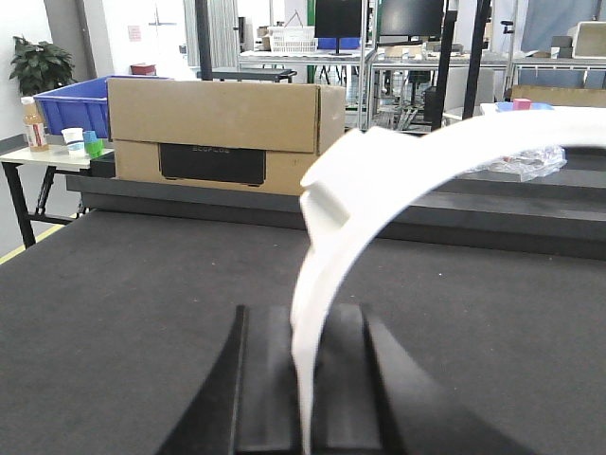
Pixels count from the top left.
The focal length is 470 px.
Prompt: How much deeper does point column 102, row 440 sit in the image than point column 219, row 383 in centimeters? Number only.
Response: 42.2

Prompt: I'd like to know the distance between point column 382, row 168 and point column 310, row 217. Report lengths in centimeters. Number only.
Response: 2.5

Prompt: Could you check if point column 261, row 389 is closer to the camera than 3 centimetres?
Response: Nope.

Prompt: Let me check the distance from point column 261, row 389 to point column 102, row 440. Report lengths in centimeters. Number only.
Response: 51.7

Prompt: Judging by depth only, is point column 382, row 168 nearer to the viewer than point column 565, row 151?
Response: Yep.

Prompt: What's the range from the camera to point column 310, row 217 in centimeters? Number only.
Response: 11.4

